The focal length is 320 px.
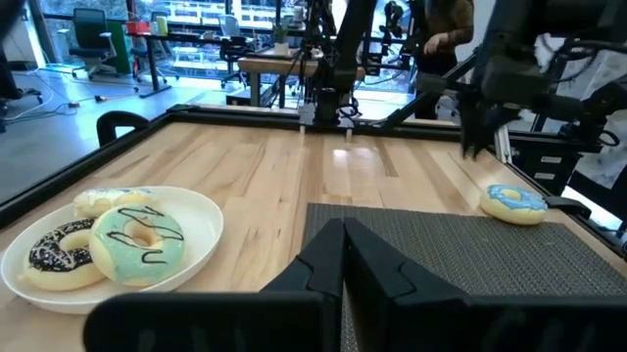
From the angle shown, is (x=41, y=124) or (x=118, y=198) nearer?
(x=118, y=198)

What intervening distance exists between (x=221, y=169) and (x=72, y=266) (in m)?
0.28

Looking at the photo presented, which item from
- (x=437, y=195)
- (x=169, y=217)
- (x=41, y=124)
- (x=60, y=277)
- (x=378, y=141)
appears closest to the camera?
(x=60, y=277)

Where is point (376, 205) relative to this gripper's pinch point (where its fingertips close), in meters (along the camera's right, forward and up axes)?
(0.077, 0.342, -0.018)

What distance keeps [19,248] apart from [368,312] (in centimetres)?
36.5

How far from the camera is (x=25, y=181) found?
2228 mm

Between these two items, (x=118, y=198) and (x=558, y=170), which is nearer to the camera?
(x=118, y=198)

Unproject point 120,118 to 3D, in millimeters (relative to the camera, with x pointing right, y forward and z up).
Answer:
(-388, 628, 123)

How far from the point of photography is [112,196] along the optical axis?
32.2 cm

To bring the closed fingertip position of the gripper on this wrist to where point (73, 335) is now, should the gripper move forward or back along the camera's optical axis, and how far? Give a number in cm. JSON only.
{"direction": "forward", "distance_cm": 13.1}

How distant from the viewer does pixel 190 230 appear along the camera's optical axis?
0.36 m

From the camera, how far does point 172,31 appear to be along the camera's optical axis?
377.7cm

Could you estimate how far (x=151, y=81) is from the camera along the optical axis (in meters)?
4.40

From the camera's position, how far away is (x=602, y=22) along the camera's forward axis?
0.960 feet

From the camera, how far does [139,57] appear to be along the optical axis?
13.672 ft

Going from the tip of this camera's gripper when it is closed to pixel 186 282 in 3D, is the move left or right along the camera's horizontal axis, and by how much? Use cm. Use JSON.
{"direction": "left", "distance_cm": 13.1}

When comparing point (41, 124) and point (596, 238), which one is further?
point (41, 124)

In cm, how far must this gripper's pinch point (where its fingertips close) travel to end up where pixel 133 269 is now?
22.7

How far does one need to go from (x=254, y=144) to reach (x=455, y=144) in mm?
454

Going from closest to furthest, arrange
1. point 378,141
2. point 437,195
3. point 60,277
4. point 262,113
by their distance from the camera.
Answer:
1. point 60,277
2. point 437,195
3. point 378,141
4. point 262,113

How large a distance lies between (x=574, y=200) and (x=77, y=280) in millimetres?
648

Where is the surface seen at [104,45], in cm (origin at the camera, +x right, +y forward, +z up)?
(-276.8, 411.4, 176.9)

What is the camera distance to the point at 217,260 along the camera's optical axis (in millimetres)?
328

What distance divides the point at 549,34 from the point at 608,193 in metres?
2.17

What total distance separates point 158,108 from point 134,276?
3655mm

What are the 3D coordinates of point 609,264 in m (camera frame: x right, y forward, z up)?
(0.340, 0.363, -0.098)

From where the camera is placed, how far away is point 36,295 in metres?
0.26
